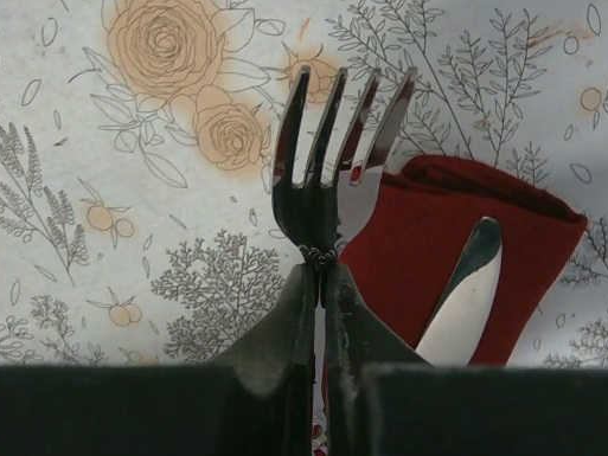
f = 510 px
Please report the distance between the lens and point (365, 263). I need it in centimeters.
The depth is 19.7 centimeters.
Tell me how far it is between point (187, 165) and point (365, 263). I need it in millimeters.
The distance is about 81 millimeters.
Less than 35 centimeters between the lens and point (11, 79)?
yes
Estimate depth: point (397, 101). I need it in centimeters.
It's 13.0 centimeters away.
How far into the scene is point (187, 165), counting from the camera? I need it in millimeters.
The camera is 208 millimeters from point (187, 165).
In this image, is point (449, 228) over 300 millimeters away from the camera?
no
